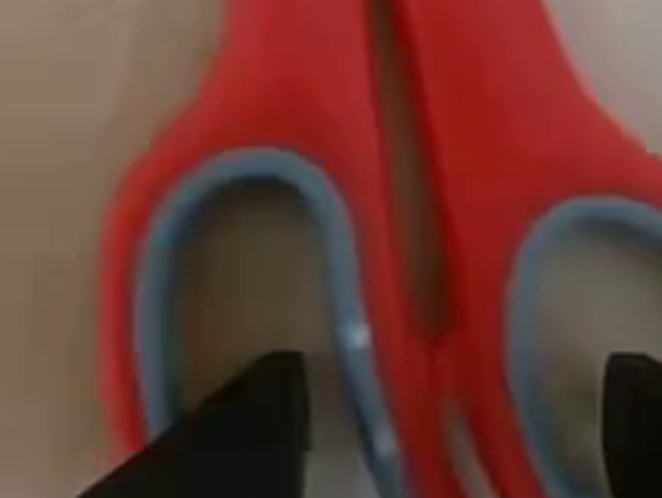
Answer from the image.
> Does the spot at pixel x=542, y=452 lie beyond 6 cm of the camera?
yes
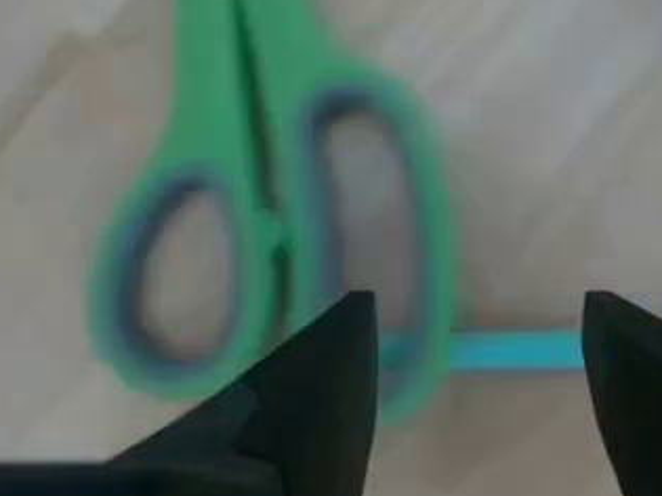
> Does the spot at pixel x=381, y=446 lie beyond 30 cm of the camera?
no
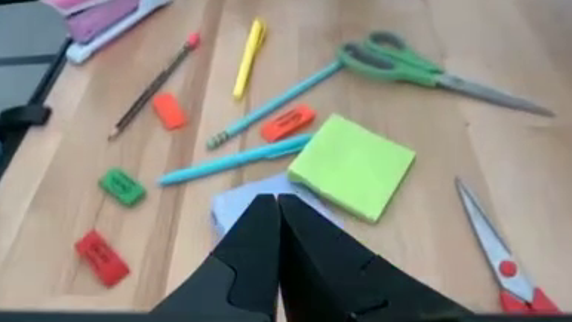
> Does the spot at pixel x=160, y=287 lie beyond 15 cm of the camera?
yes
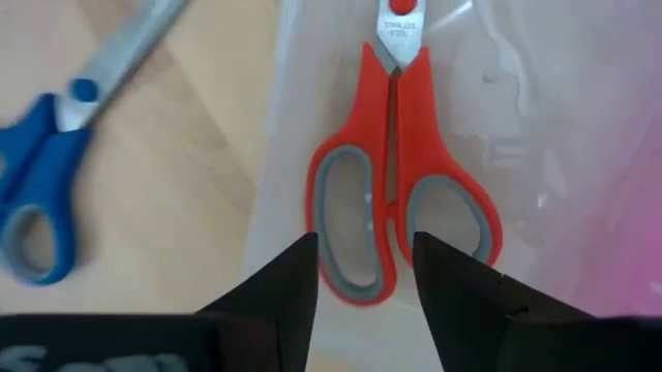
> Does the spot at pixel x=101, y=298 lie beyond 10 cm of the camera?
yes
